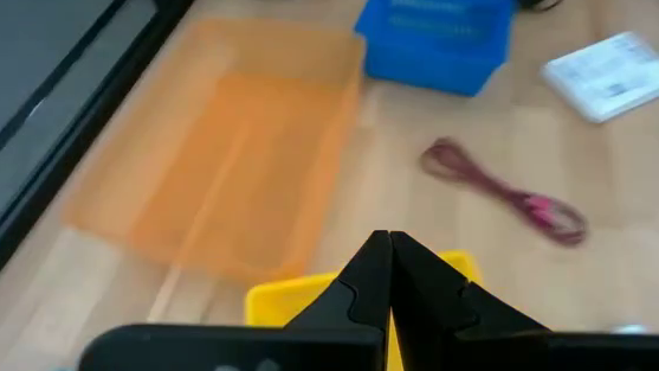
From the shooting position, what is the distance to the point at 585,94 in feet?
1.260

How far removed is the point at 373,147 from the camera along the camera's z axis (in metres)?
0.383

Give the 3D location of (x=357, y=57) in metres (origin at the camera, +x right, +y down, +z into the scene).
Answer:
(0.029, -0.128, 0.381)

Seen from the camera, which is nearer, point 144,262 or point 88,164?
point 144,262

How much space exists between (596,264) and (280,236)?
26.5 centimetres

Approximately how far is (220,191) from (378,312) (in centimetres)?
32.4

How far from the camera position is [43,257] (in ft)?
1.117

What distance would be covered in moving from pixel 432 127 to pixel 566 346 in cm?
37.6

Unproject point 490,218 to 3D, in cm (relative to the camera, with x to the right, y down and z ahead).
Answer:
(14.3, 2.9, 33.4)

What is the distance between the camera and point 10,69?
6.109 feet

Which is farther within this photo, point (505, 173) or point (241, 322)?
point (505, 173)

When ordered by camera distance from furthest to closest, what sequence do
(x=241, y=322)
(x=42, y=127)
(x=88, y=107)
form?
(x=42, y=127) → (x=88, y=107) → (x=241, y=322)

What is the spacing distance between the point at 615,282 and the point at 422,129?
0.695 ft

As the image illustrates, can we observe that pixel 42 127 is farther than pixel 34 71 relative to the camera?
No

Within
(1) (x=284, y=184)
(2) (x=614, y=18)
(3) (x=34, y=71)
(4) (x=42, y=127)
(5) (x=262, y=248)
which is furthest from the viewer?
(3) (x=34, y=71)

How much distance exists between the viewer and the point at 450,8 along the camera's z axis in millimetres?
434

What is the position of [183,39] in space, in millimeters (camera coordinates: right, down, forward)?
(-150, -151, 398)

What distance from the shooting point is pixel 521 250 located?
1.038ft

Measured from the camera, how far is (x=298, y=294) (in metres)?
0.264

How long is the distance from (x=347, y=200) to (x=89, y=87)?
6.026 ft

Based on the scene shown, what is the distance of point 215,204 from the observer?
35.9 cm

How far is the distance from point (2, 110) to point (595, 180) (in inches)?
86.37

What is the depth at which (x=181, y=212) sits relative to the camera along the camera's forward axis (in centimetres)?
35.6
